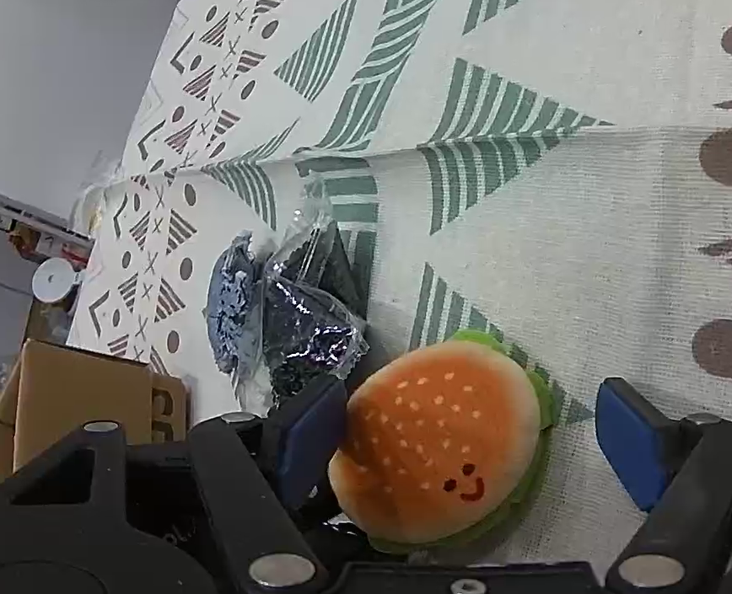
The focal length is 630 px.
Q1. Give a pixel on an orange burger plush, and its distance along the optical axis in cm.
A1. (x=441, y=457), 14.7 cm

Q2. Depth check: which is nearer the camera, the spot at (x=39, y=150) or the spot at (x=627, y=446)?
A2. the spot at (x=627, y=446)

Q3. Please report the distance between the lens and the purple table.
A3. purple table not visible

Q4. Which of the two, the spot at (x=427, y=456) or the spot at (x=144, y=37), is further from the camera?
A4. the spot at (x=144, y=37)

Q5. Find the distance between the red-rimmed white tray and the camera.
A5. red-rimmed white tray not visible

